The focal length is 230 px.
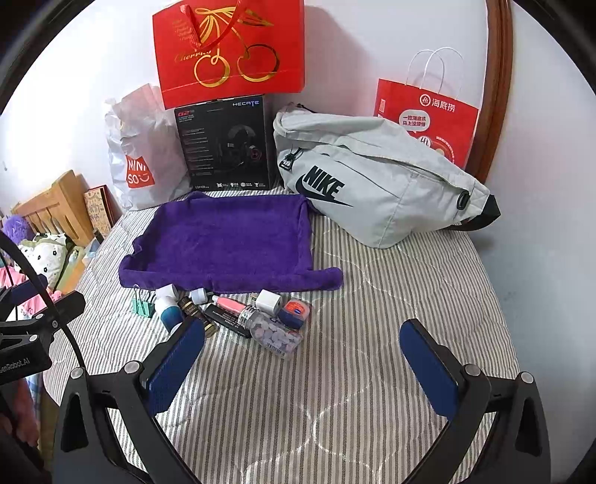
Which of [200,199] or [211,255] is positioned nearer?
[211,255]

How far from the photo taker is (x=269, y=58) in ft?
0.968

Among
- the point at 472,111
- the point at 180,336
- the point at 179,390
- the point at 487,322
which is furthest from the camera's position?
the point at 472,111

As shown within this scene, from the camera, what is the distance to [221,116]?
39.2cm

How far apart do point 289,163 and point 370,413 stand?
457 mm

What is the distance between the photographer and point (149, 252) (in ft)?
1.233

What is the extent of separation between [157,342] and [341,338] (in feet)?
0.867

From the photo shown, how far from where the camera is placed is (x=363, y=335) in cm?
28.5

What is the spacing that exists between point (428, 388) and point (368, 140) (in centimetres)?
37.4

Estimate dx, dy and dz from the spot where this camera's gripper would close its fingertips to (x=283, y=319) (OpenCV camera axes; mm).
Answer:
(-27, 51, 164)

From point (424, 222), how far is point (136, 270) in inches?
19.63

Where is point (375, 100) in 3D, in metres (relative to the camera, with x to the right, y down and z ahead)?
(0.167, -0.355, 0.426)

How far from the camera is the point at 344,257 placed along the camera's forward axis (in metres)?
0.381

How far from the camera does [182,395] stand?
0.219 m

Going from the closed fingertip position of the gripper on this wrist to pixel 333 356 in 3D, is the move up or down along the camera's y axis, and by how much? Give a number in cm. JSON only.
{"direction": "down", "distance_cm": 9.4}

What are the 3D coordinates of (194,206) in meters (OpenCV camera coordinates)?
(-0.234, -0.102, 0.446)

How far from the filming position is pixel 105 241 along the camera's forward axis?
420 mm

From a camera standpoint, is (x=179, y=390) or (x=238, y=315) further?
(x=238, y=315)

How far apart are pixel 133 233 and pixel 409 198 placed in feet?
1.876

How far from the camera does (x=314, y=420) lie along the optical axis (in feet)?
0.687

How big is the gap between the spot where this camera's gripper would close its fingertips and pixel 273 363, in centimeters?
16.9

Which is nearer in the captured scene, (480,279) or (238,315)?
(238,315)

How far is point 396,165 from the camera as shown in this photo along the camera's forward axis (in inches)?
11.67

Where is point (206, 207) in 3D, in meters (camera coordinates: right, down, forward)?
(-0.205, -0.097, 0.449)

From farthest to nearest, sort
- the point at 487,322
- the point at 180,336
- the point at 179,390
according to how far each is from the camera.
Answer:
the point at 487,322, the point at 179,390, the point at 180,336

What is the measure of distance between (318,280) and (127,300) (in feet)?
1.100

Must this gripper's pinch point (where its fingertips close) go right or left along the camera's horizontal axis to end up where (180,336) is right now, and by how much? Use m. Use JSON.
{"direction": "left", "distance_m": 0.055}
